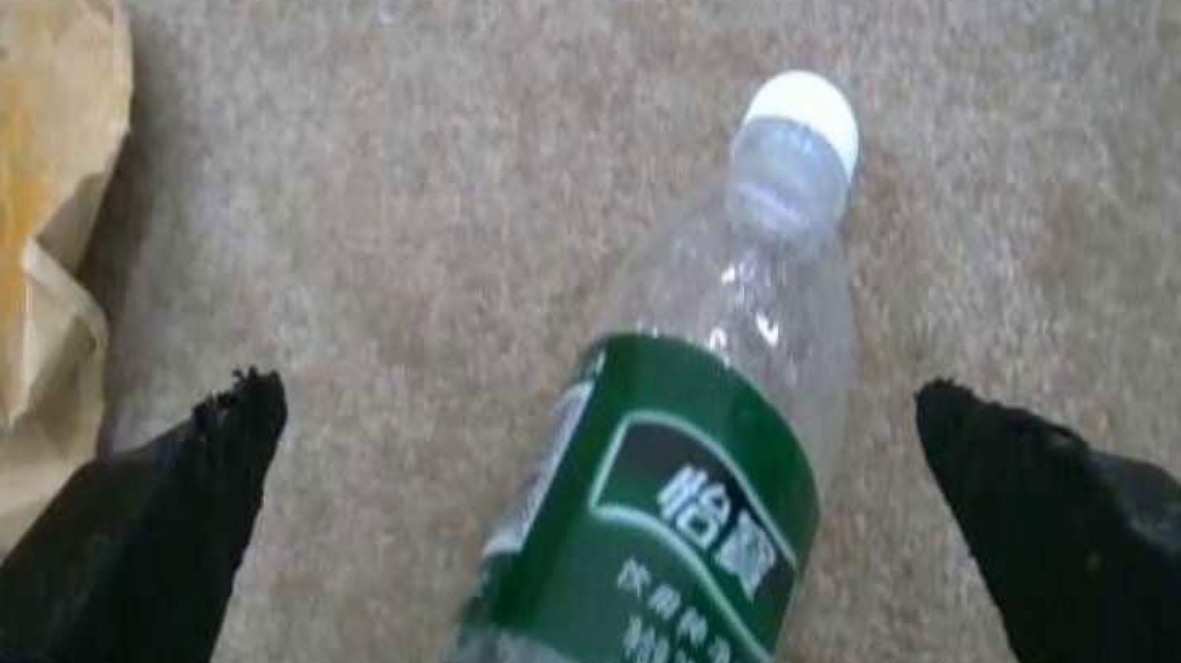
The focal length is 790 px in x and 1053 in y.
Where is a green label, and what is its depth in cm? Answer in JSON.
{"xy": [651, 550], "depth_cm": 13.4}
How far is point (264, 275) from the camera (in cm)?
26.3
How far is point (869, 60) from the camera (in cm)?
25.9
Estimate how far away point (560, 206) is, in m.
0.255
